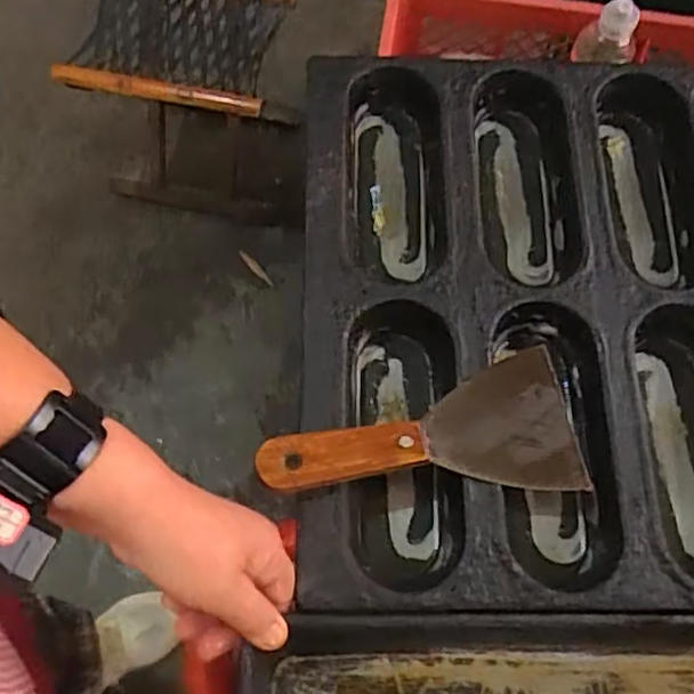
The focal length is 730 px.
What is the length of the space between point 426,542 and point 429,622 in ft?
0.20

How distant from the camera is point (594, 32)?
0.90m

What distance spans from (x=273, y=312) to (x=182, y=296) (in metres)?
0.17

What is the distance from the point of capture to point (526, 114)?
58.2 centimetres

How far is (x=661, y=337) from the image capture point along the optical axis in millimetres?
517

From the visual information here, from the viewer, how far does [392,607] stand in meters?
0.42

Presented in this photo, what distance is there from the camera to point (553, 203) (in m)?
0.56

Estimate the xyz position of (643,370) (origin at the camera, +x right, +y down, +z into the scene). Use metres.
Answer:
(0.211, 0.017, 0.521)

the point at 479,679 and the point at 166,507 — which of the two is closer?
the point at 166,507

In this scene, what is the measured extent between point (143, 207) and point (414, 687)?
114.1 cm

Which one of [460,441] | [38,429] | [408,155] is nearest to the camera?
[38,429]

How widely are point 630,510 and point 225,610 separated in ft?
0.81

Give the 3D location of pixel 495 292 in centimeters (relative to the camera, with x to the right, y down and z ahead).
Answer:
(10.0, -3.6, 49.2)

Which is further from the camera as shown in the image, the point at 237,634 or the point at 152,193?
the point at 152,193

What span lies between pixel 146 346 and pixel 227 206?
30.9cm

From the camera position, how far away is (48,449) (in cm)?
35.0

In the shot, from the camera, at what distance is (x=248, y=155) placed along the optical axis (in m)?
1.50

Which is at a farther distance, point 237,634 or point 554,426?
point 554,426

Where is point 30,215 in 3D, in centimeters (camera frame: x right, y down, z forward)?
(-62.5, -26.0, 144.3)

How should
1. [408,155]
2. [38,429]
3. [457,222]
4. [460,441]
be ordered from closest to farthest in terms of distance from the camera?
[38,429], [460,441], [457,222], [408,155]

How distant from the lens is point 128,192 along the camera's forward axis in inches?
54.83

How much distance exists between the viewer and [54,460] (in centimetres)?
35.3

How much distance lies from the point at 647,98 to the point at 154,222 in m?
1.00
